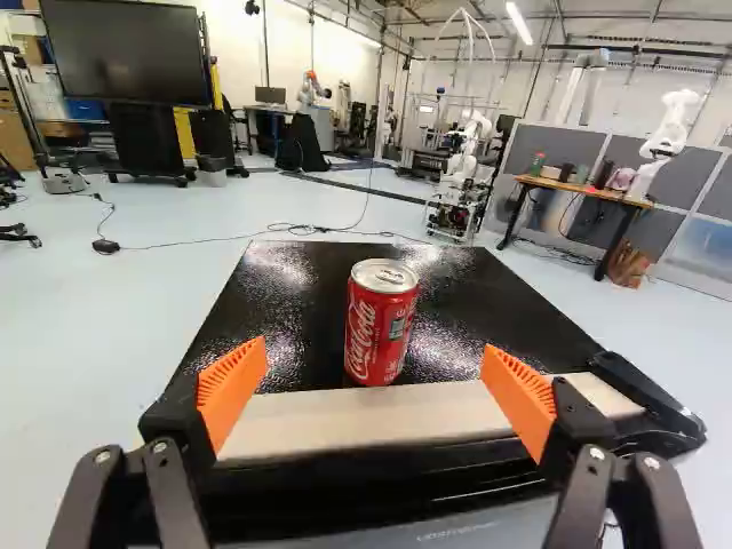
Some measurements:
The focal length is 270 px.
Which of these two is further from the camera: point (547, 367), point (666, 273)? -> Point (666, 273)
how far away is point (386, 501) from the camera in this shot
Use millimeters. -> 192 mm
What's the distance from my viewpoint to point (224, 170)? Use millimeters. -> 3849 mm
